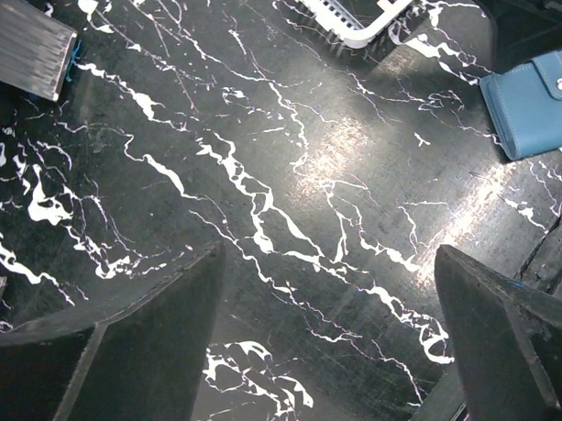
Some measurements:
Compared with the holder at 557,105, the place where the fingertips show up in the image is lower.
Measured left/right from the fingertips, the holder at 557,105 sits 18.7 centimeters right.
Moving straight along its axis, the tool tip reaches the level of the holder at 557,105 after 18.9 centimeters.
